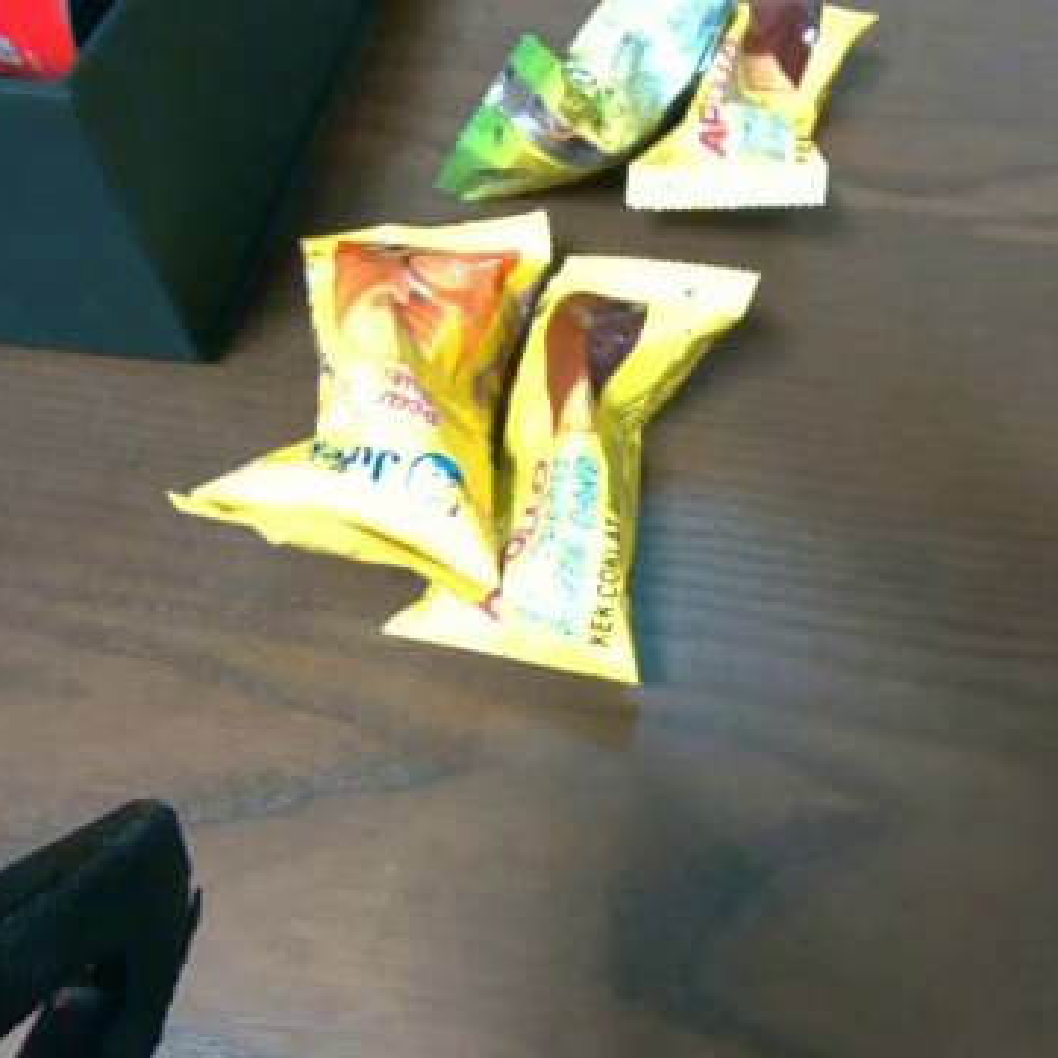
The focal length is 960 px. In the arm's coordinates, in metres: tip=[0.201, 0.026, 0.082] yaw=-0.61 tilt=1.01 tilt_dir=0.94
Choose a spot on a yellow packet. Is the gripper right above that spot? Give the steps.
Yellow packet: at (633, 318)
Where the gripper would land: (621, 999)
Gap right in the picture ~ 0.000 m
Gap up in the picture ~ 0.138 m
Picture right, in the arm's axes = (cos(yaw), sin(yaw)) = (cos(-0.61), sin(-0.61)) = (0.820, -0.573)
Picture up, in the arm's axes = (-sin(yaw), cos(yaw)) = (0.573, 0.820)
Move = gap right * picture right + gap up * picture up = 0.000 * (0.820, -0.573) + 0.138 * (0.573, 0.820) = (0.079, 0.113) m
New position = tip + move = (0.201, 0.026) + (0.079, 0.113) = (0.280, 0.139) m
Distance to move = sqrt(0.079**2 + 0.113**2) = 0.138 m
Lined up (within 0.02 m)? 0.138 >= 0.02, so no
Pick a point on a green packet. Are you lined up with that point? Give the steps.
Green packet: at (574, 107)
Where the gripper would land: (621, 999)
Gap right in the picture ~ -0.017 m
Gap up in the picture ~ 0.214 m
Picture right, in the arm's axes = (cos(yaw), sin(yaw)) = (cos(-0.61), sin(-0.61)) = (0.820, -0.573)
Picture up, in the arm's axes = (-sin(yaw), cos(yaw)) = (0.573, 0.820)
Move = gap right * picture right + gap up * picture up = -0.017 * (0.820, -0.573) + 0.214 * (0.573, 0.820) = (0.109, 0.185) m
New position = tip + move = (0.201, 0.026) + (0.109, 0.185) = (0.310, 0.211) m
Distance to move = sqrt(0.109**2 + 0.185**2) = 0.215 m
Lined up (within 0.02 m)? 0.215 >= 0.02, so no
